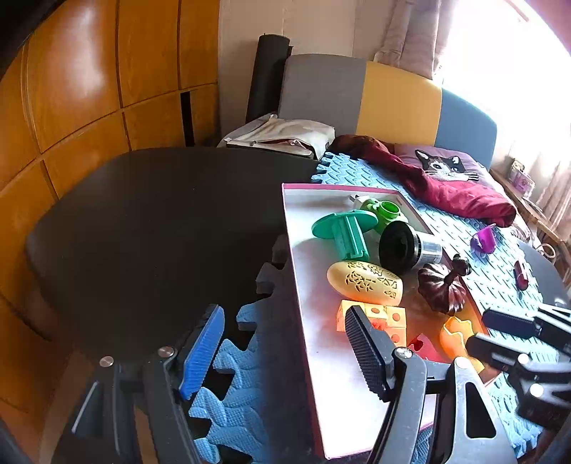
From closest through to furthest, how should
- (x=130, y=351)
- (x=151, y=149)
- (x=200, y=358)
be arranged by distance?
(x=200, y=358)
(x=130, y=351)
(x=151, y=149)

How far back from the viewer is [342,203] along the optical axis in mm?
303

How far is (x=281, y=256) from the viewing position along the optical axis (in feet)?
0.78

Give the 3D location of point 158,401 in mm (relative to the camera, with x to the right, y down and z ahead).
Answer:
(-38, 46, 46)

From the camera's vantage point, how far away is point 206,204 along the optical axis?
1.054 feet

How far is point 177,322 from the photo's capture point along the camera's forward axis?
0.599 ft

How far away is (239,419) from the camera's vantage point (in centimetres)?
12.1

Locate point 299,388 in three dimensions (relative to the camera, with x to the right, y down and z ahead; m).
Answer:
(0.012, 0.106, 0.142)

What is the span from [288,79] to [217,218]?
36.44 inches

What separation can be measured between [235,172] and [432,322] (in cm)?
40.4

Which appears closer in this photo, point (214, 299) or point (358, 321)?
point (358, 321)

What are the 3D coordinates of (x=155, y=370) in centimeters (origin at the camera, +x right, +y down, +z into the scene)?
(-4.6, 4.4, 6.0)

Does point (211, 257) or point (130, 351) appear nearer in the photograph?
point (130, 351)

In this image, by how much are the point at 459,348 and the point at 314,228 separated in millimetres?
200

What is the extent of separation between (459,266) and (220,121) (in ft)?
4.99

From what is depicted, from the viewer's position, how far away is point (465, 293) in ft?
0.55

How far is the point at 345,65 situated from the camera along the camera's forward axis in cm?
70.4

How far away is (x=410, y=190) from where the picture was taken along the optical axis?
1.230 feet

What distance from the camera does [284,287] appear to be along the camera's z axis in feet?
0.68

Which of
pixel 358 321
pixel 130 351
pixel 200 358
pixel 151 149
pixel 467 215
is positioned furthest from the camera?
pixel 151 149

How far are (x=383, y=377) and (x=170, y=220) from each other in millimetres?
319

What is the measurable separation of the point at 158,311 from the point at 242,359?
10.2 centimetres

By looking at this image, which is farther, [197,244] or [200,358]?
[197,244]
